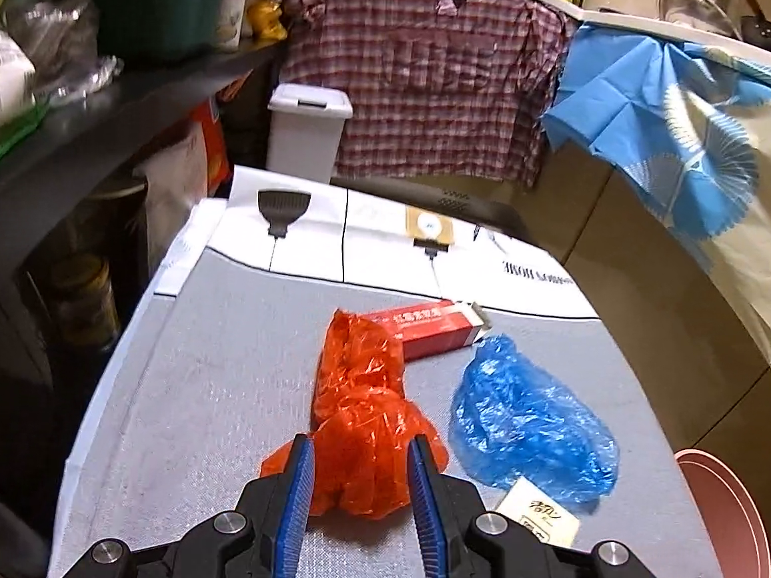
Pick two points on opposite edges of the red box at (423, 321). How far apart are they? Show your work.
Real span: about 4.3 cm
Edges: (419, 303), (432, 355)
Span in the image = sqrt((432 - 419)^2 + (355 - 303)^2) = 54 px
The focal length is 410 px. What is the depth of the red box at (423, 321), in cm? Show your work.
Distance = focal length * real span / span in the image = 410 * 4.3 / 54 = 32.6 cm
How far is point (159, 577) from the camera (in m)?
0.063
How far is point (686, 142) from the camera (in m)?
0.498
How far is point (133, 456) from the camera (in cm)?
19.5
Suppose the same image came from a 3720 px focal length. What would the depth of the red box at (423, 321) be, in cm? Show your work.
Distance = focal length * real span / span in the image = 3720 * 4.3 / 54 = 296.2 cm
